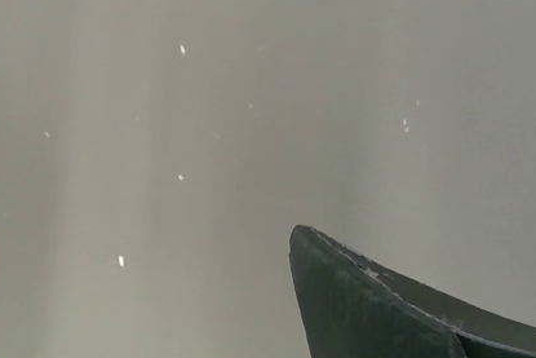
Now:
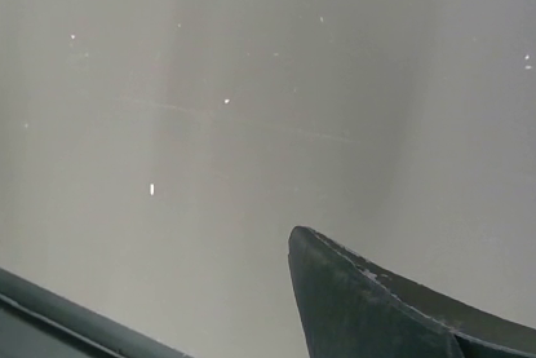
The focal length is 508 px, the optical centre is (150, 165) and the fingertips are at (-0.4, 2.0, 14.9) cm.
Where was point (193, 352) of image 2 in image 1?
out of view
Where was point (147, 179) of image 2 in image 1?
[117, 254]
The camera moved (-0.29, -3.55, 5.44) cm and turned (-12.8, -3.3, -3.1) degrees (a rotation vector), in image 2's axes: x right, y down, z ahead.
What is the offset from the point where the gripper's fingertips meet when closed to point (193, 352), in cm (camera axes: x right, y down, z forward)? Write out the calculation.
Same point in image 1: out of view, so can't triangulate
Depth ≈ 38.4 cm
Right of the camera = (x - centre x) · depth / focal length = (193 - 150) · 38.4 / 508 = 3.3 cm
Down from the camera = (y - centre y) · depth / focal length = (352 - 165) · 38.4 / 508 = 14.1 cm
From the fingertips = (right, down, depth) - fingertips = (3.3, 14.1, 38.4) - (-0.4, 2.0, 14.9) = (3.7, 12.1, 23.5) cm
Between the fingers? no
